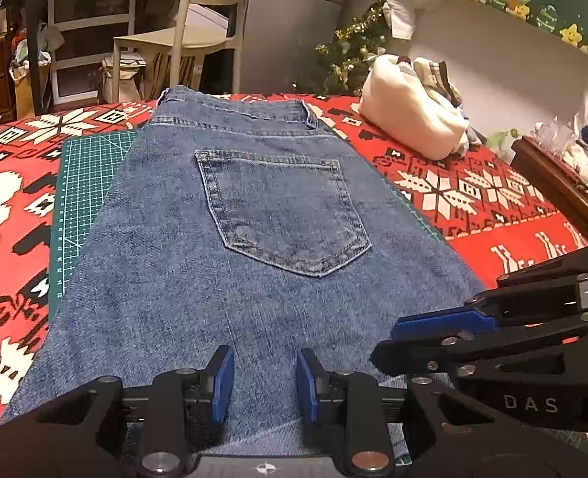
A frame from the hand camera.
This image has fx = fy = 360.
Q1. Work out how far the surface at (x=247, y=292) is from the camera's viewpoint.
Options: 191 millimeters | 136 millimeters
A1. 191 millimeters

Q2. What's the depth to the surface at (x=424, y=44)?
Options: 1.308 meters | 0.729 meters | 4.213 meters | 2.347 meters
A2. 1.308 meters

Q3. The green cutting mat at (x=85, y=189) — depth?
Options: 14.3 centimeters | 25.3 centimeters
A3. 25.3 centimeters

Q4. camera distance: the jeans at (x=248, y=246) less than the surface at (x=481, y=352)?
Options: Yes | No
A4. No

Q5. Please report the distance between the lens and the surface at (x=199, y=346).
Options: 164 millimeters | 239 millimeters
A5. 164 millimeters

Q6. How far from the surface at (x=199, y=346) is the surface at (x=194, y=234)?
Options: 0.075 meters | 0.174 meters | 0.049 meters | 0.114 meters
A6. 0.075 meters

